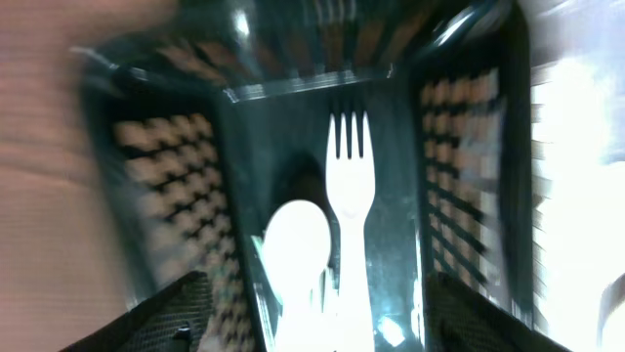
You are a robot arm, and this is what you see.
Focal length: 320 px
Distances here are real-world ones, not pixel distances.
From the point at <342, 243> to the point at <576, 113> it is 13.7 cm.
From where the picture was taken, the point at <576, 113> is about 15.9 cm away.
In this image, the depth of the point at <26, 131> is roughly 17.4 cm.
The point at <345, 66> is at a depth of 15.4 cm.
